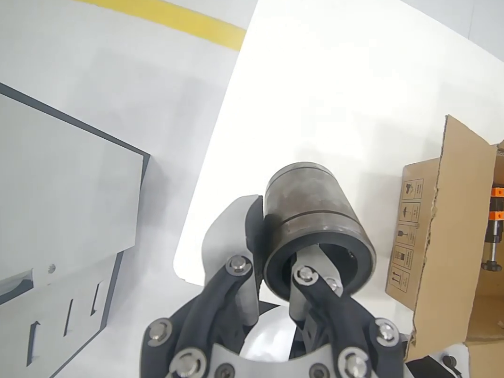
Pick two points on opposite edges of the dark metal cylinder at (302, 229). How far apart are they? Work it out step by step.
Physical span ~ 5.0 cm
Opposite edges: (261, 233), (361, 225)
Span in the image = sqrt((361 - 261)**2 + (233 - 225)**2) = 100 px
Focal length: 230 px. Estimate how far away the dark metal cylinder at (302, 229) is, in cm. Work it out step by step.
Depth = focal length * physical span / span in the image = 230 * 5.0 / 100 = 11.5 cm
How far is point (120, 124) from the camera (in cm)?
87.4
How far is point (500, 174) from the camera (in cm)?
33.2
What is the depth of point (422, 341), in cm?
20.3
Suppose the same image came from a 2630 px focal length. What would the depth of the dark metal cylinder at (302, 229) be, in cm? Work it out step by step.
Depth = focal length * physical span / span in the image = 2630 * 5.0 / 100 = 131.5 cm
